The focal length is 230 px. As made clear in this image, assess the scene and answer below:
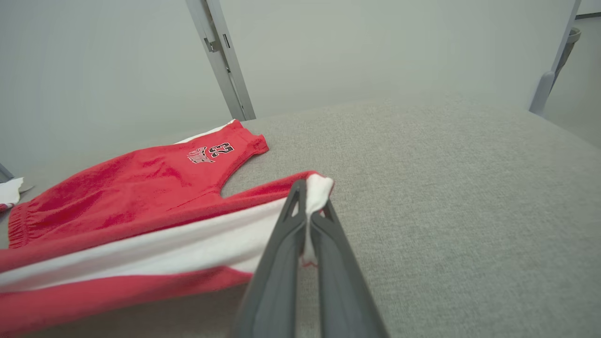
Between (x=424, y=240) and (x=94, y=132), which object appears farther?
(x=94, y=132)

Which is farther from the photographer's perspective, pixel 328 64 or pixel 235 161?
pixel 328 64

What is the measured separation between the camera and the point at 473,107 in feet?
1.11

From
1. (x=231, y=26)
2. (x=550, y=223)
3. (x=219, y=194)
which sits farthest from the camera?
(x=231, y=26)

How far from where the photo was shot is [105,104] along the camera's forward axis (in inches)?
28.51

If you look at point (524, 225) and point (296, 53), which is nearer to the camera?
point (524, 225)

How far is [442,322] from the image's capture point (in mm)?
137

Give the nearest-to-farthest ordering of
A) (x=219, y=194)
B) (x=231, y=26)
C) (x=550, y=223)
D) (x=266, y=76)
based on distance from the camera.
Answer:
(x=550, y=223), (x=219, y=194), (x=231, y=26), (x=266, y=76)

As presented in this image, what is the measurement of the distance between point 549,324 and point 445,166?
0.15 m

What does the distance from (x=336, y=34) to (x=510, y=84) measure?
0.58m

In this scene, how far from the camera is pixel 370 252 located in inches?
7.05

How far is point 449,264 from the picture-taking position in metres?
0.16

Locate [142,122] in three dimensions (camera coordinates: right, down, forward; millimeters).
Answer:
(-525, -152, 761)

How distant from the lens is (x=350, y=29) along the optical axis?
0.62 metres

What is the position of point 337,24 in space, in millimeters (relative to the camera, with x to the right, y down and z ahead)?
(99, -380, 610)

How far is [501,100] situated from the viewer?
13.65 inches

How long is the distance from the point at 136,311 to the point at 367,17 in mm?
729

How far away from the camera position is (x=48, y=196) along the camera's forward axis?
0.836 ft

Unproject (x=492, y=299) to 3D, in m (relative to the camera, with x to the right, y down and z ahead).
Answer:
(0.121, 0.083, 0.141)

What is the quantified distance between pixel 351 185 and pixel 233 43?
588 millimetres

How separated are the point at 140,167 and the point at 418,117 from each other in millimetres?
389

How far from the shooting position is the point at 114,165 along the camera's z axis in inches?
11.70

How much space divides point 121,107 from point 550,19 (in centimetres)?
129.8
